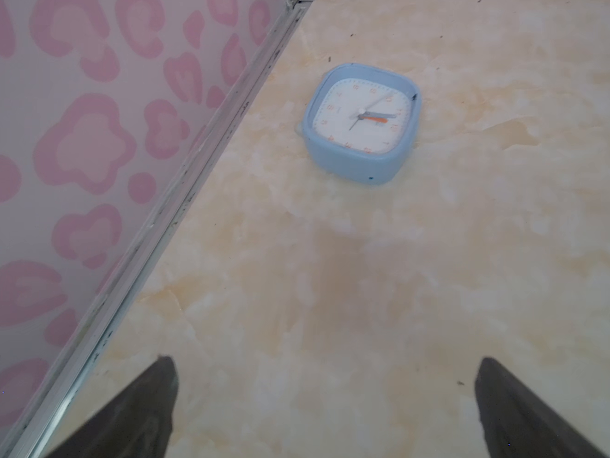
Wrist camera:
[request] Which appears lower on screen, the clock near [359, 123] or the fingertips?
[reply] the fingertips
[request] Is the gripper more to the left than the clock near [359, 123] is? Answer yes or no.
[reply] yes
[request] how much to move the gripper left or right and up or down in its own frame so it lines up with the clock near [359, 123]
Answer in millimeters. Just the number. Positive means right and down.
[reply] (32, -24)
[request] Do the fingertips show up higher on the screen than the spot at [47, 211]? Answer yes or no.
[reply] no
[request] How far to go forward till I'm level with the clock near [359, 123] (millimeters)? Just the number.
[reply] 194
